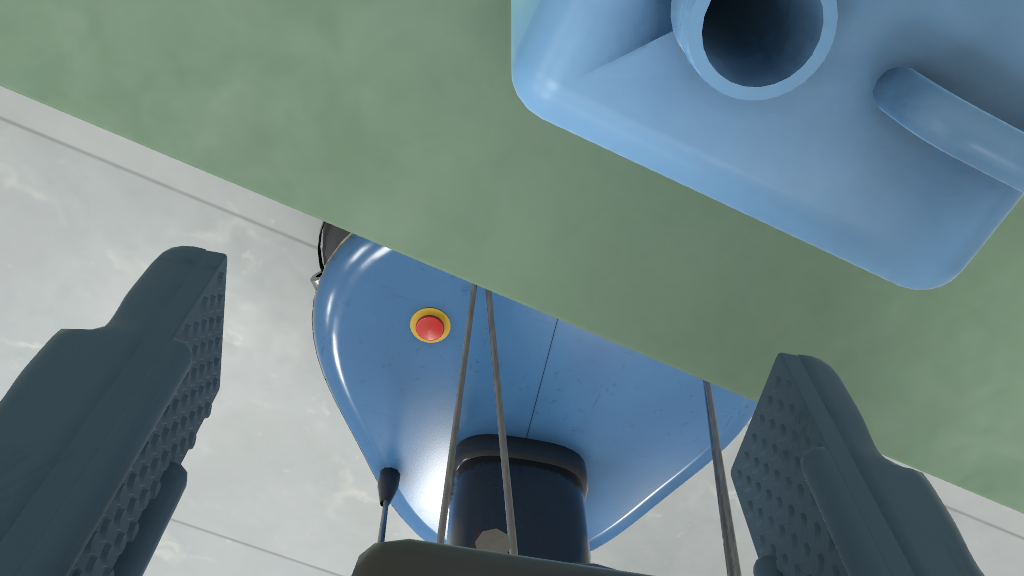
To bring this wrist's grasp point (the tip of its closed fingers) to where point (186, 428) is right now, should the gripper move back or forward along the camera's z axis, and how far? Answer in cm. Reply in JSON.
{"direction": "back", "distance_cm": 2.1}

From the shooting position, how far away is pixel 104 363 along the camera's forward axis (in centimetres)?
11.3

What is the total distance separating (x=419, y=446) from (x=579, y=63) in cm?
92.1

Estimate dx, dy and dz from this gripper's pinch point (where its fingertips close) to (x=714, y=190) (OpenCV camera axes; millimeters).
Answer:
(67, -46, 125)

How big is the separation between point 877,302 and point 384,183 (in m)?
0.279

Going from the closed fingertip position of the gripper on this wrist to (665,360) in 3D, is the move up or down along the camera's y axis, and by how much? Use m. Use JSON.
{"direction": "down", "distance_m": 0.027}

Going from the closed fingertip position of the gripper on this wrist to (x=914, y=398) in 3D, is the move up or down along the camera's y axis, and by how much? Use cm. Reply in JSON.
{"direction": "down", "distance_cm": 5.1}

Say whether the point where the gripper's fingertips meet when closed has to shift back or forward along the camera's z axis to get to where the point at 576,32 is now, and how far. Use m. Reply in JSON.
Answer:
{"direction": "forward", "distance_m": 0.098}

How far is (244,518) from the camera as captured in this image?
1.542 meters

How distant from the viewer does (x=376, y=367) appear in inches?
42.25

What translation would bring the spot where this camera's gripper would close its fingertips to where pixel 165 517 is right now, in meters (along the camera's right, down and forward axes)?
(-0.046, 0.018, -0.032)

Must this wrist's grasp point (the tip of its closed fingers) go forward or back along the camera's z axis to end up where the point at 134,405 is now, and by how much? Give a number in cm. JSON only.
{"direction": "back", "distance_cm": 4.9}

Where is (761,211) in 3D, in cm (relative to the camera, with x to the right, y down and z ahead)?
(8.0, -2.5, 28.6)

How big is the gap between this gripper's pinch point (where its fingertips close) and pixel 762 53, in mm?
149

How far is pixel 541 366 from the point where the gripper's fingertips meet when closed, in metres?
0.920

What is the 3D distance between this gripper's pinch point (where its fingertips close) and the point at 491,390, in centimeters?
93.9

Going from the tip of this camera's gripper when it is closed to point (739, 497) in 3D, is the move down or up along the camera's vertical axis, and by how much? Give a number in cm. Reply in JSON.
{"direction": "down", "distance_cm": 2.4}

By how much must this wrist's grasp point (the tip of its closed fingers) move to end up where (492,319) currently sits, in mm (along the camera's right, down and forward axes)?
(-16, 16, 699)

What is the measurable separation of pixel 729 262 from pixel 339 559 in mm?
1286

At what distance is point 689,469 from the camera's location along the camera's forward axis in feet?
3.773
